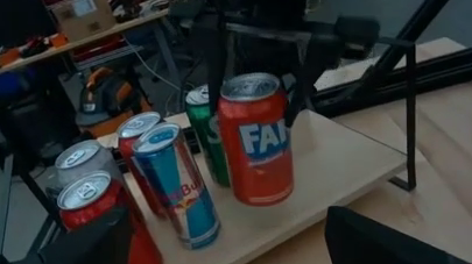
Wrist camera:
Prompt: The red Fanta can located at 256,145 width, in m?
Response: 0.062

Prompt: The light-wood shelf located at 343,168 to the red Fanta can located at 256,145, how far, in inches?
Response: 6.6

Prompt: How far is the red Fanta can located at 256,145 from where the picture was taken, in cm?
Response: 33.7

